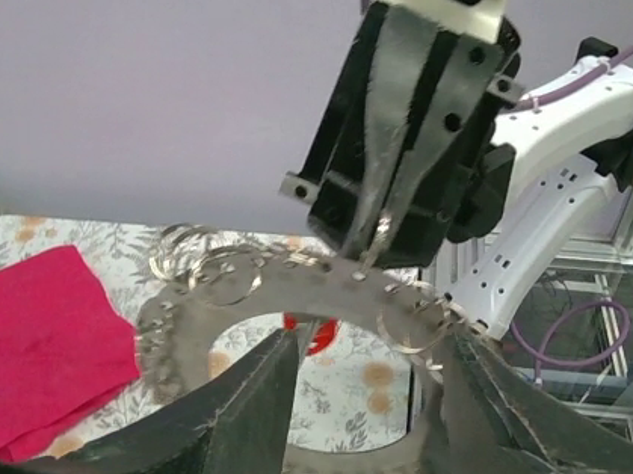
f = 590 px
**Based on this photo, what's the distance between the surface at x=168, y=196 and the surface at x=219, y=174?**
~10.4 centimeters.

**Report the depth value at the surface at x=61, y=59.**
~83.4 centimeters.

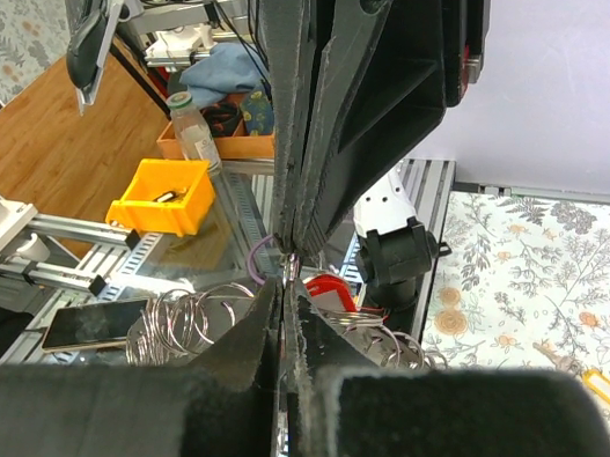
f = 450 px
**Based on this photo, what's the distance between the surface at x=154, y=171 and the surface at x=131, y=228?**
~11.7 centimeters.

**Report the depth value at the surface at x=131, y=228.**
~80.6 centimeters.

